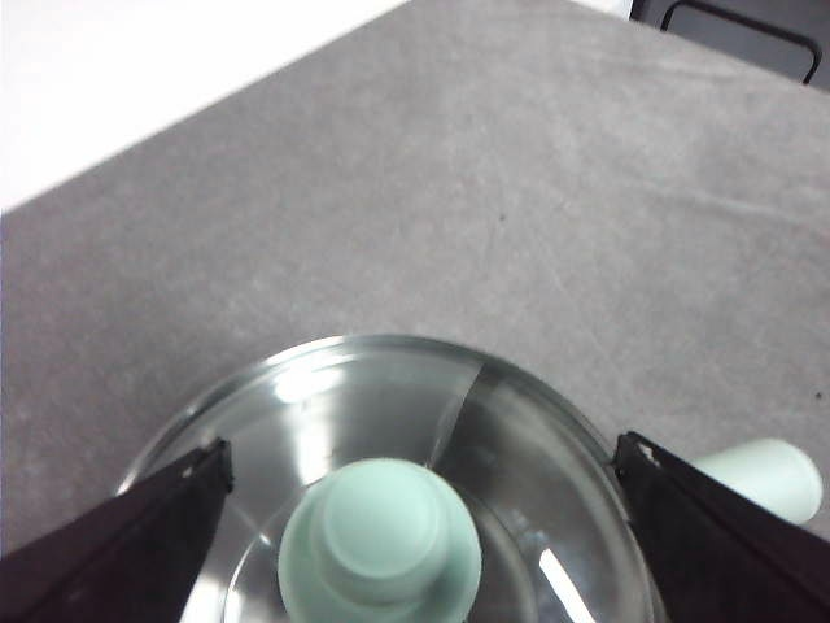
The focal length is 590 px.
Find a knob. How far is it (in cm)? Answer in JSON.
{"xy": [379, 547], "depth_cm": 13.1}
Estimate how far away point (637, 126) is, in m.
0.544
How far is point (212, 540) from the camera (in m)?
0.114
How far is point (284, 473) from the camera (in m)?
0.211
